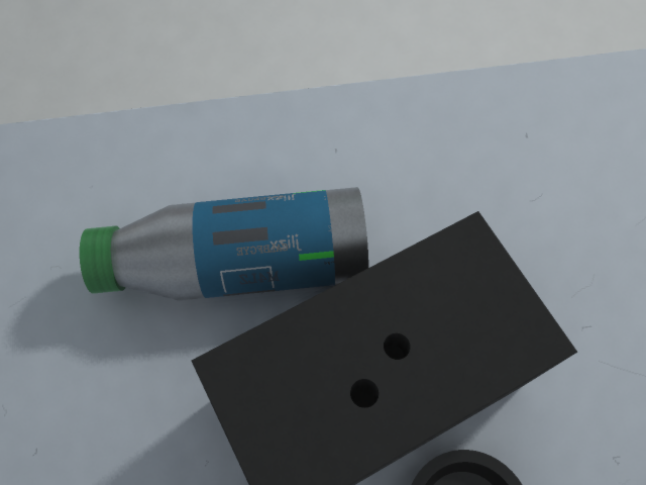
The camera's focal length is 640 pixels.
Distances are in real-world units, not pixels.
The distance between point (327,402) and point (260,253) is 3.1 in.
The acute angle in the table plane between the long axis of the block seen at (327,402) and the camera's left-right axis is 29°.
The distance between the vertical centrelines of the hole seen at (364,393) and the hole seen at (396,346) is 0.8 in.
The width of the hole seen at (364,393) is 0.4 in.
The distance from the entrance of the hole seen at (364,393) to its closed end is 0.7 in.
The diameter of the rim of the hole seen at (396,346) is 0.4 in.
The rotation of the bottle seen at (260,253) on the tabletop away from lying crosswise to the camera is 6°.
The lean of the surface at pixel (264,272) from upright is 33°.
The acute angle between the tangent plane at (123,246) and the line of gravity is 70°.
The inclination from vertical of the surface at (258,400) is 90°.
